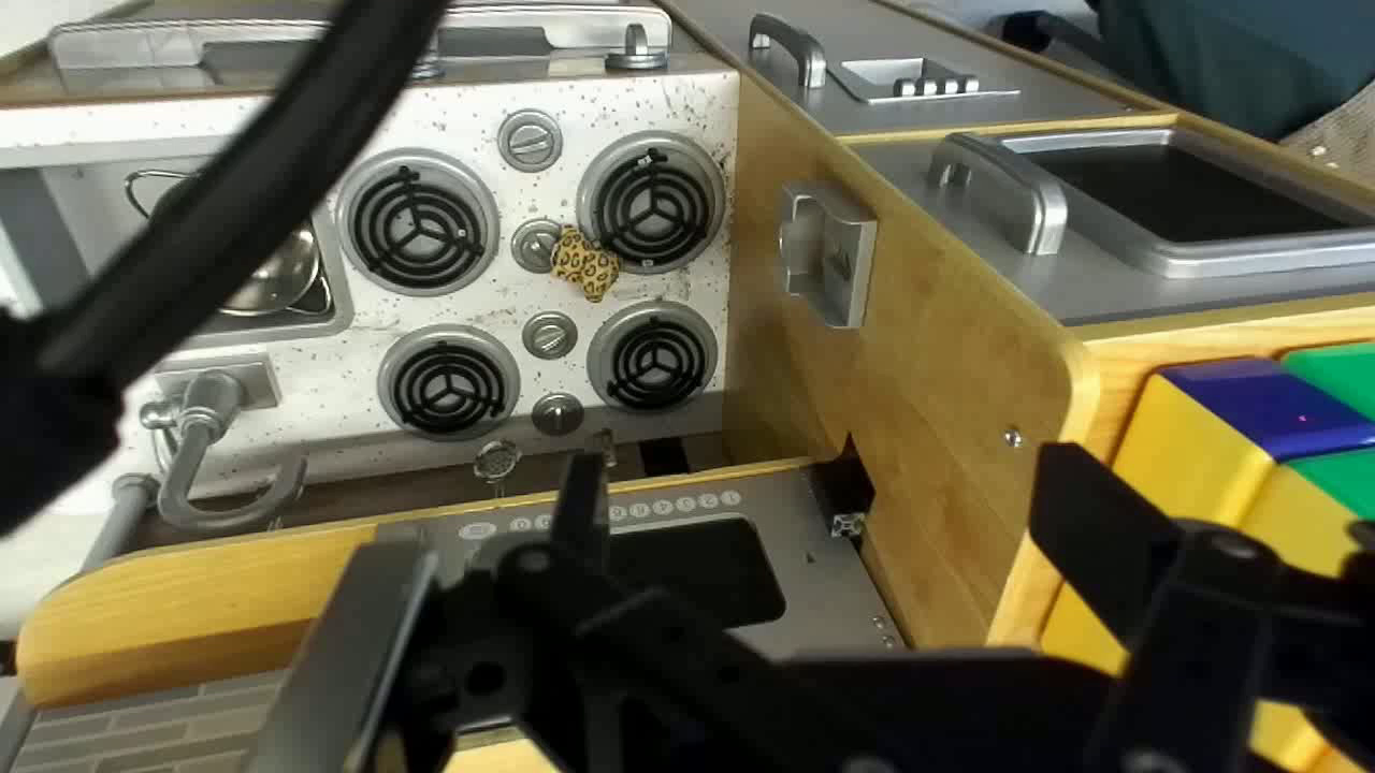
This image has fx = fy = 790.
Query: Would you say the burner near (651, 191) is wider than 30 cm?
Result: No.
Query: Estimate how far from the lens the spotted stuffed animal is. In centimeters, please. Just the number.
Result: 72.8
